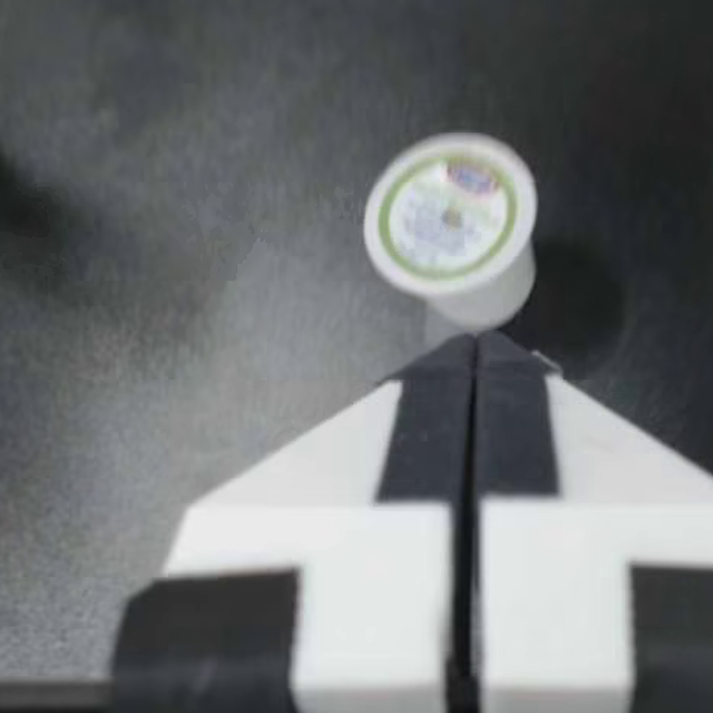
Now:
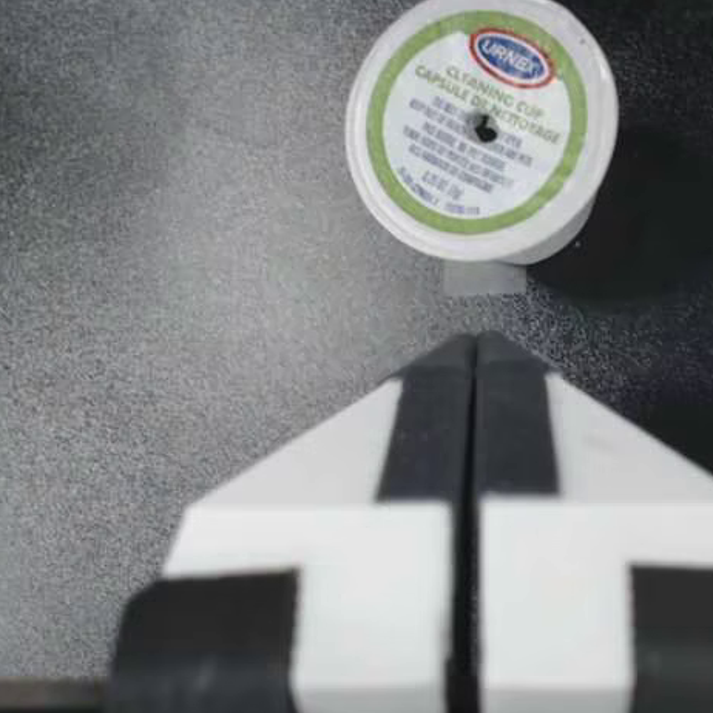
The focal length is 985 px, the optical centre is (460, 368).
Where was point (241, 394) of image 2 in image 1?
[271, 418]
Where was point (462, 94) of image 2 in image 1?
[441, 199]
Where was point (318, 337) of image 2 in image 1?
[331, 378]
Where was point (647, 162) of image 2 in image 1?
[567, 263]
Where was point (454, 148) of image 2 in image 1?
[434, 229]
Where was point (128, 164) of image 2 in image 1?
[209, 264]
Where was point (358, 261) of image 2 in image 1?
[365, 327]
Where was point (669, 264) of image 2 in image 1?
[579, 328]
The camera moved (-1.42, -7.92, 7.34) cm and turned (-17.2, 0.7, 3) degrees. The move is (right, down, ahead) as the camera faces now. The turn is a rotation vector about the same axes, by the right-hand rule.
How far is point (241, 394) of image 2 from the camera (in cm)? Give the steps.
In image 1: (271, 418)
Lens distortion: small
Corrected for the turn = (271, 418) rotated by (17.2, -0.7, -3) degrees = (248, 128)
Shift in y = 128 - 394 = -266 px
Pixels from centre = 128 - 368 = -240 px
Depth = (focal length * move down - pixels from centre * move ahead) / shift = (985 * (-7.92) - (-240) * 7.34) / (-266) = (-7801.2 - (-1761.6)) / (-266) = -6039.6 / (-266) = 22.7 cm
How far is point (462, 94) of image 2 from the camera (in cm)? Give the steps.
In image 1: (441, 199)
Lens distortion: small
Corrected for the turn = (441, 199) rotated by (17.2, -0.7, -3) degrees = (408, -131)
Shift in y = -131 - 94 = -225 px
Pixels from centre = -131 - 368 = -499 px
Depth = (focal length * move down - pixels from centre * move ahead) / shift = (985 * (-7.92) - (-499) * 7.34) / (-225) = (-7801.2 - (-3662.66)) / (-225) = -4138.54 / (-225) = 18.4 cm
